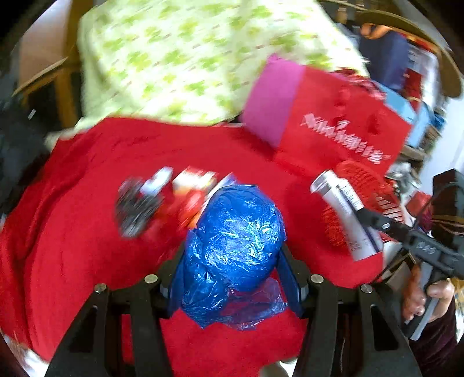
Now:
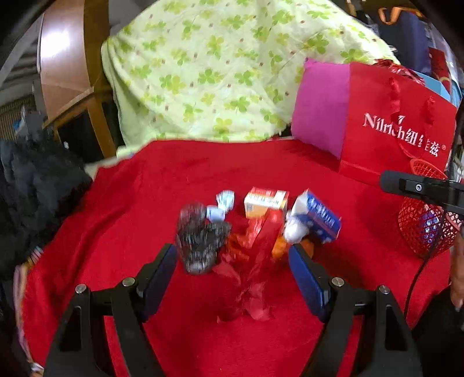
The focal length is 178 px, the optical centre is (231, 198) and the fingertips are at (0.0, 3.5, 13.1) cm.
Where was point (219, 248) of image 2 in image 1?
[149, 216]
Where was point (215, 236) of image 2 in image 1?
[147, 207]
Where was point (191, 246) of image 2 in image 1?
[126, 213]
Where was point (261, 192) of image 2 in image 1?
[193, 171]
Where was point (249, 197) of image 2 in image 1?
[181, 176]
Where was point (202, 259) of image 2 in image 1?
[134, 225]
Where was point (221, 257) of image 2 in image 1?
[151, 225]
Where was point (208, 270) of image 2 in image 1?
[138, 235]
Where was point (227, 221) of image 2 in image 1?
[160, 195]
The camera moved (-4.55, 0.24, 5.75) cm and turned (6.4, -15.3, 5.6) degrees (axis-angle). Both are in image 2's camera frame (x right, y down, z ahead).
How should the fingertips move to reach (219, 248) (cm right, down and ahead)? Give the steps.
Same point in image 1: (149, 216)
Lens distortion: too large to triangulate
Depth ~ 30.0 cm
Right of the camera ~ -2.2 cm
Down from the camera ~ 8.6 cm
Offset = (right, down, depth) - fingertips = (-2.2, 8.6, 30.0) - (0.0, 3.5, 13.1) = (-2.2, 5.1, 16.9) cm
Between the fingers? no
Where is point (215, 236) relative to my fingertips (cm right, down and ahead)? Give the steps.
Same point in image 1: (147, 207)
Lens distortion: too large to triangulate
Depth ~ 30.4 cm
Right of the camera ~ -2.9 cm
Down from the camera ~ 6.6 cm
Offset = (right, down, depth) - fingertips = (-2.9, 6.6, 30.4) - (0.0, 3.5, 13.1) = (-2.9, 3.1, 17.3) cm
Between the fingers? no
